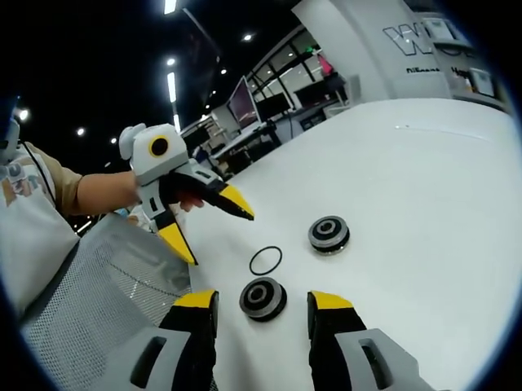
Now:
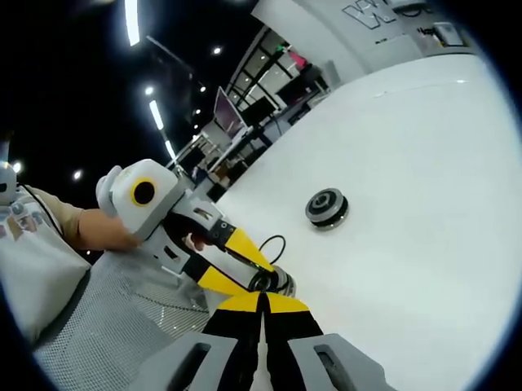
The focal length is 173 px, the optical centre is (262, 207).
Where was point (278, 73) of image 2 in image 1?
[301, 73]
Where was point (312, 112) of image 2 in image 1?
[329, 122]
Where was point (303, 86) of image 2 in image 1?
[323, 93]
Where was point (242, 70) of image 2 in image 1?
[267, 62]
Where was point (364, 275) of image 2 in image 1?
hidden
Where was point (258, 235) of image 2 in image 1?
[255, 240]
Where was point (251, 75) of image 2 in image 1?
[274, 69]
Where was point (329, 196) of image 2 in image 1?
[334, 225]
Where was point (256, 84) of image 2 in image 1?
[277, 78]
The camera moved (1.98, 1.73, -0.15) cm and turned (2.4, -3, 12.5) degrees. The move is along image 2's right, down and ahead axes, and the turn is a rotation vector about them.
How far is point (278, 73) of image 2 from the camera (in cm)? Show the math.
In image 1: (301, 73)
Lens distortion: too large to triangulate
Depth ≈ 264.0 cm
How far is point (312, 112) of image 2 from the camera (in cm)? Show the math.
In image 1: (329, 122)
Lens distortion: too large to triangulate
Depth ≈ 66.7 cm
